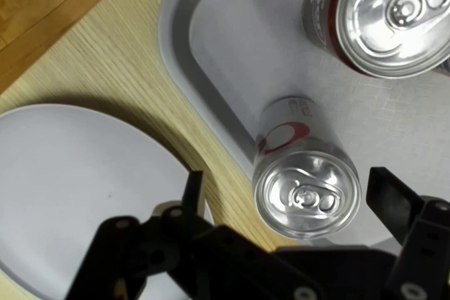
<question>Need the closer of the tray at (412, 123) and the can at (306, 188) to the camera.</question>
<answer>the can</answer>
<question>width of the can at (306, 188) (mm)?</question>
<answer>about 50 mm</answer>
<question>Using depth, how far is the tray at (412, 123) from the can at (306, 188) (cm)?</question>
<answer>about 14.1 cm</answer>
